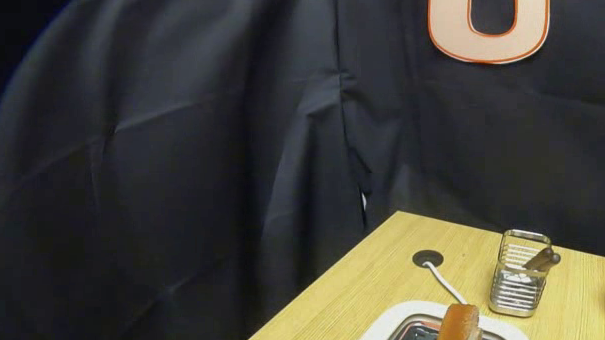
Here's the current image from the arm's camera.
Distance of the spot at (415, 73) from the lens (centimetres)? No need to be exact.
79 centimetres

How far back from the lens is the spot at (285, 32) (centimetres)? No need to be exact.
77 centimetres

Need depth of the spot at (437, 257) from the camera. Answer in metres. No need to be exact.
0.52 metres

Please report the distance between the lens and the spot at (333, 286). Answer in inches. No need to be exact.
20 inches

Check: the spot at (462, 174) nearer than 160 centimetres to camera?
yep

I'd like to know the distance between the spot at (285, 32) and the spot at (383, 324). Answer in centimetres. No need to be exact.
78 centimetres

